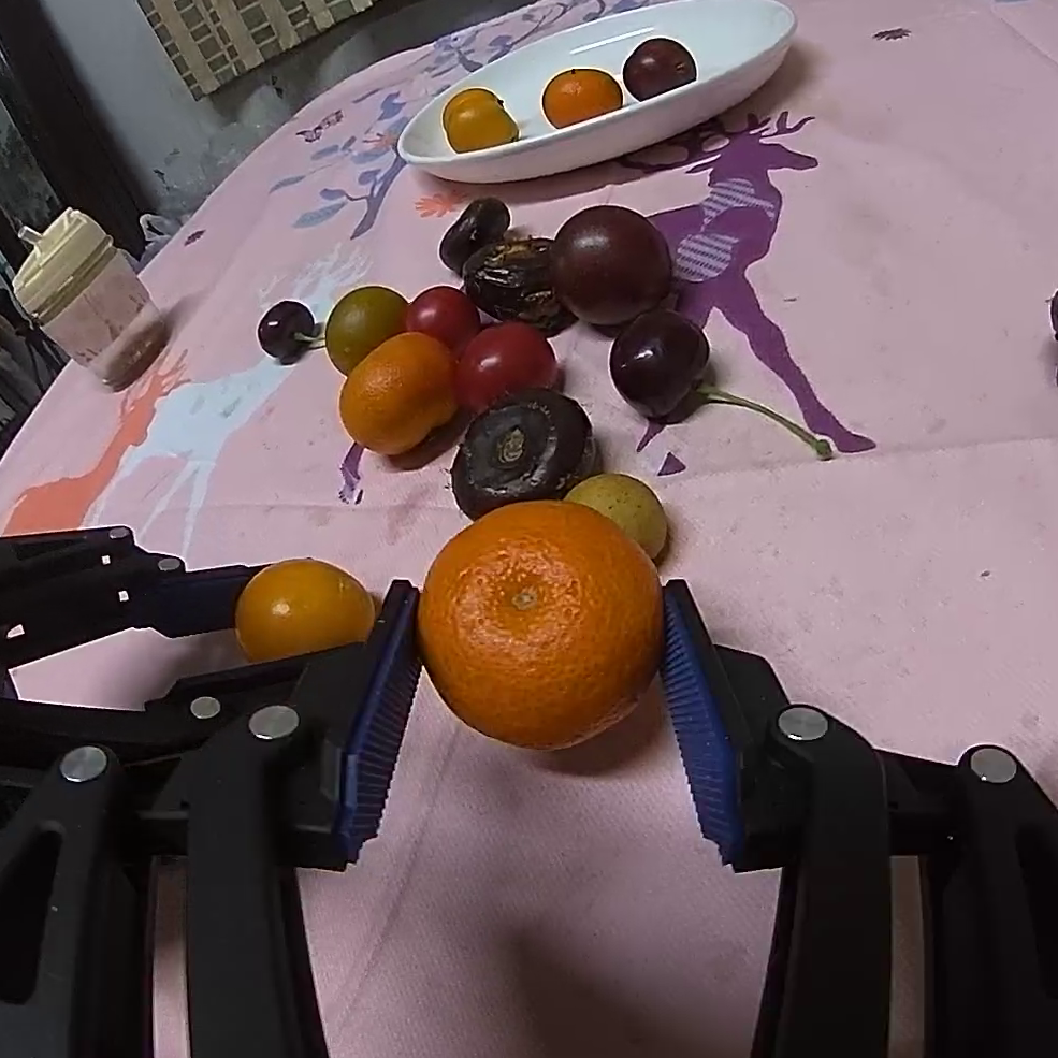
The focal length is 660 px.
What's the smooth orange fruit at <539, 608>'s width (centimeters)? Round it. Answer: 4
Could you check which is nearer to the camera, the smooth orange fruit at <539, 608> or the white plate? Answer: smooth orange fruit
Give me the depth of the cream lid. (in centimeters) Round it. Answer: 35
